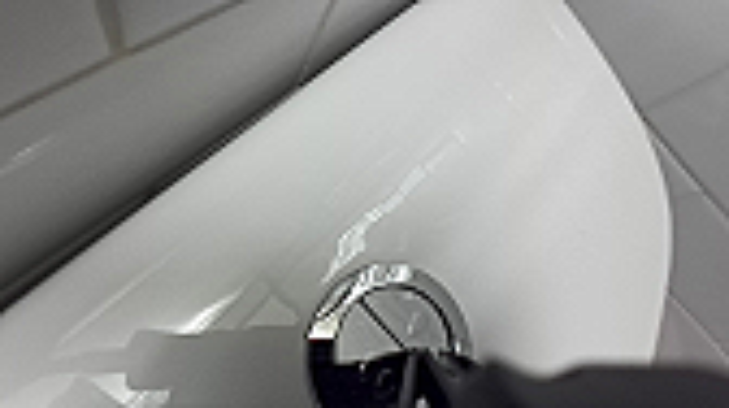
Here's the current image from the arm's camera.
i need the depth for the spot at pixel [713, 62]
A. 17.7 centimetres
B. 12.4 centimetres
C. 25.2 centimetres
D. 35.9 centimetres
C

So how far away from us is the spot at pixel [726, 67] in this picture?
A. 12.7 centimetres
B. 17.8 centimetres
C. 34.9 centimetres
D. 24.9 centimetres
D

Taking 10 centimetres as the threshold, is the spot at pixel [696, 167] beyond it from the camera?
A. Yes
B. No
A

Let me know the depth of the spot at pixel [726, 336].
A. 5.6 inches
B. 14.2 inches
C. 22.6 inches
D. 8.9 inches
B

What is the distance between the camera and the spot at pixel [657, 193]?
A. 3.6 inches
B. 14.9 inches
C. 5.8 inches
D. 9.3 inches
D

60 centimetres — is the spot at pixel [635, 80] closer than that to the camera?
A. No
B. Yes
B

